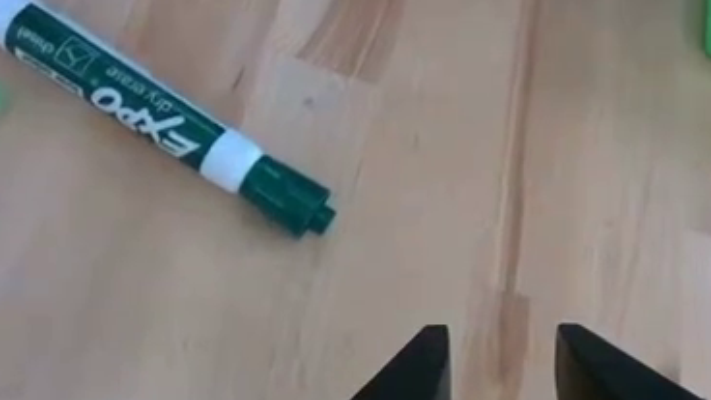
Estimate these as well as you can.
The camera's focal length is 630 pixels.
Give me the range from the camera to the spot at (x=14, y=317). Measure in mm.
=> Roughly 180 millimeters from the viewpoint.
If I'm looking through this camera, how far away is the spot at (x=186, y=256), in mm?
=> The depth is 196 millimeters.
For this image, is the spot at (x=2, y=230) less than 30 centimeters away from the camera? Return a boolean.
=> true
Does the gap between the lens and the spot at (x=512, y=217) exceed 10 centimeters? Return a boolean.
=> true
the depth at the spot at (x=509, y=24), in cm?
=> 25.9 centimeters.
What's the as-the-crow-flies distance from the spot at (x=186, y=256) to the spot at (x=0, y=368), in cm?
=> My estimate is 5.4 centimeters.
